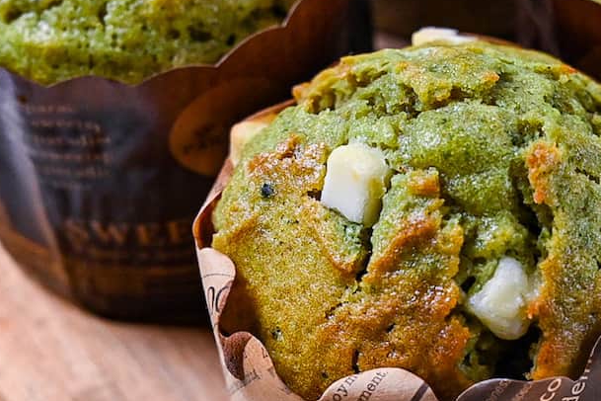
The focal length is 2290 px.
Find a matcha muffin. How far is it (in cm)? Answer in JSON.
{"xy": [447, 219], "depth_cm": 31.5}
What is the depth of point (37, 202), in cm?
37.9
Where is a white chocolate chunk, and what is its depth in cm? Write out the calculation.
Position in the image: (504, 300)
Edge pixels: (498, 337), (511, 259)
Apparent span = sqrt((511 - 498)**2 + (337 - 259)**2) = 79 px
Real span ~ 1.1 cm
Distance = focal length * real span / apparent span = 2290 * 1.1 / 79 = 31.9 cm
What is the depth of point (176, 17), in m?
0.359
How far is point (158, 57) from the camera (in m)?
0.360
